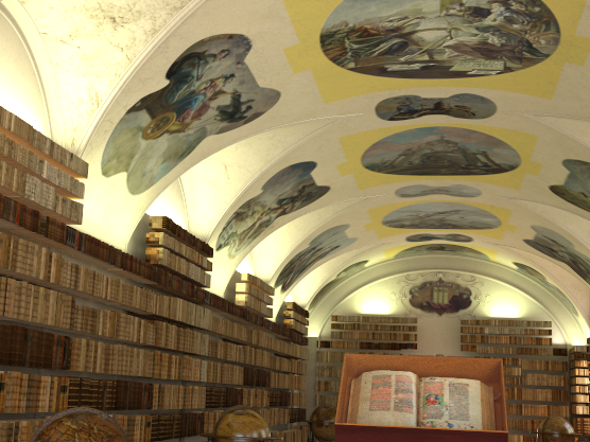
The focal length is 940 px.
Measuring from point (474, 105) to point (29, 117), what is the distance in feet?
30.8

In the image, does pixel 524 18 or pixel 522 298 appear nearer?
pixel 524 18

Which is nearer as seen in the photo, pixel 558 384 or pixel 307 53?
pixel 307 53

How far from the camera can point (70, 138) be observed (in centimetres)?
1391

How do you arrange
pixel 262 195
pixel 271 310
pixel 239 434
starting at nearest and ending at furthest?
1. pixel 239 434
2. pixel 262 195
3. pixel 271 310

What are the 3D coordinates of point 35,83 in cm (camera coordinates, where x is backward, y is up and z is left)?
(-1338, 199, 374)

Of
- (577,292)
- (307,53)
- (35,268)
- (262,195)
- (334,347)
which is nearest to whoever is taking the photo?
(35,268)

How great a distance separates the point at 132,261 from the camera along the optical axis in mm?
15694

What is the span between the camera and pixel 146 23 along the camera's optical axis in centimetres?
1292

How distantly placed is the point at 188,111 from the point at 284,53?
190 cm

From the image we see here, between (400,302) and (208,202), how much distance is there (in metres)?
18.4

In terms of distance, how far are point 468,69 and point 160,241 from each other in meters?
6.43

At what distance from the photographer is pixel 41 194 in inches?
478

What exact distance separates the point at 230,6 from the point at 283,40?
184cm

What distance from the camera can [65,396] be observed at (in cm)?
1293

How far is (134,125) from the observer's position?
14.8 m

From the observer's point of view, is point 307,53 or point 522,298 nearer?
point 307,53

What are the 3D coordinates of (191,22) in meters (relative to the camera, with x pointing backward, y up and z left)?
(-13.13, 2.79, 1.46)

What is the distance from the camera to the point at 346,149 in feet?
71.2

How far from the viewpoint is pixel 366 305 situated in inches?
1510

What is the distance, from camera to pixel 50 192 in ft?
40.6

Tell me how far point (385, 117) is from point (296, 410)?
16.5 m

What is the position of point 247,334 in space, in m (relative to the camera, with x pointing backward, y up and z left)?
(-25.12, -3.02, 1.27)
